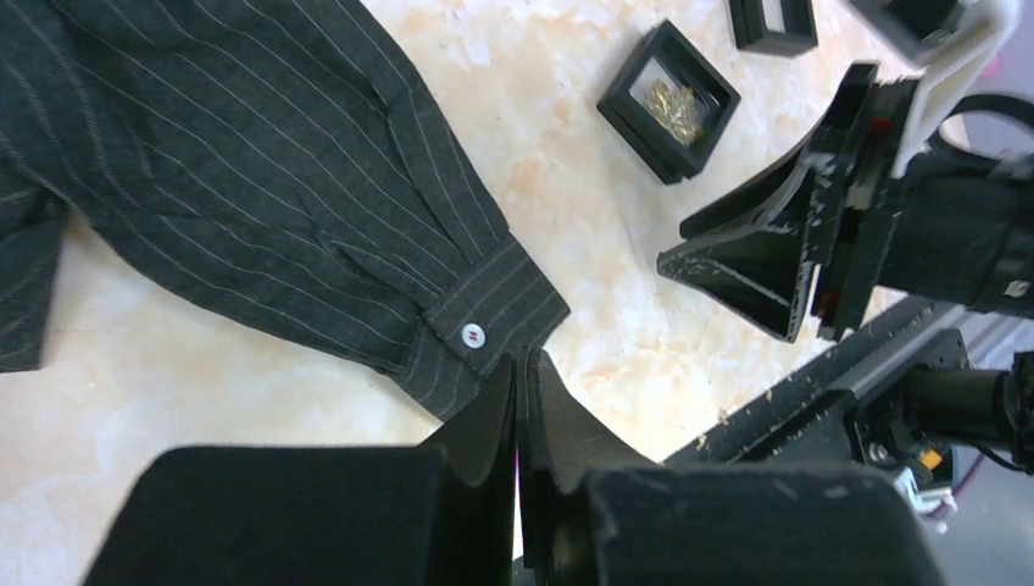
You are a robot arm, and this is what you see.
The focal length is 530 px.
Prompt: Does the small black box @ (666,61) surpass 20 cm in width? Reply YES or NO.
Response: NO

Prompt: I want to know how far the white button is from the camera.
Response: approximately 24.0 cm

Prompt: I want to know how far the shirt is from the camera.
Response: approximately 20.3 cm

Prompt: How much is the distance from the small black box @ (666,61) to the shirt @ (231,125)?
Response: approximately 25.2 cm

